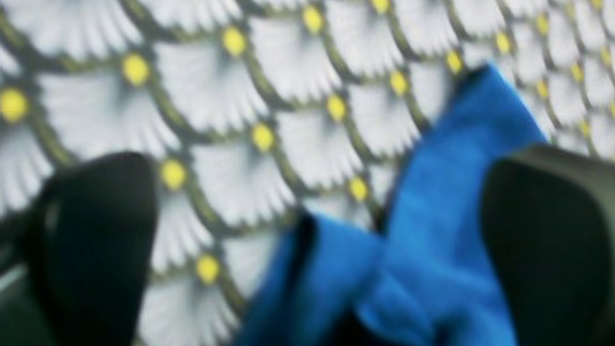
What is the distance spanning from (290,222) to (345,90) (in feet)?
0.147

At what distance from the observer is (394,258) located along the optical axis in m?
0.171

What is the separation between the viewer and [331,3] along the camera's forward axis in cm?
17.0

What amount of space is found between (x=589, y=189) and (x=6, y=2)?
120mm

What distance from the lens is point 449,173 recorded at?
19.4 centimetres

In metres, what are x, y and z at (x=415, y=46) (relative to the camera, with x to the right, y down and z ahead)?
(0.037, -0.043, 0.190)

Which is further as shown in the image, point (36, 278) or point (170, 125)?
point (170, 125)

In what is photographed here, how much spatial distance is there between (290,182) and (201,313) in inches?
1.76

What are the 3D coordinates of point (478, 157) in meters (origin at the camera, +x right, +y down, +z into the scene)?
(0.064, -0.005, 0.201)

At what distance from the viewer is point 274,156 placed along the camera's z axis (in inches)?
6.22

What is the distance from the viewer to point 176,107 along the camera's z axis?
14.2 centimetres

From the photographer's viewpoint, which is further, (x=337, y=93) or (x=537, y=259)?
(x=337, y=93)

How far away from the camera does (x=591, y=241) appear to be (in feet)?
0.237

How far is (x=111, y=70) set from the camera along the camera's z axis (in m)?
0.134

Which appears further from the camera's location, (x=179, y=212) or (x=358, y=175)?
(x=358, y=175)

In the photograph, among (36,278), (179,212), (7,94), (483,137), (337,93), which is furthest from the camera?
(483,137)

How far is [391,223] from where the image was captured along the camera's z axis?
0.174 meters

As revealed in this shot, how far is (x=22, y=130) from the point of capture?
0.405 feet

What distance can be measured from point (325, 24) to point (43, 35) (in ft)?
0.254

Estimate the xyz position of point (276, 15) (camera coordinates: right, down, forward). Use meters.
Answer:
(-0.008, -0.044, 0.159)

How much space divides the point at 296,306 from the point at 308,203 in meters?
0.031

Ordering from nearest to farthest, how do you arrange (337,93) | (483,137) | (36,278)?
(36,278) → (337,93) → (483,137)
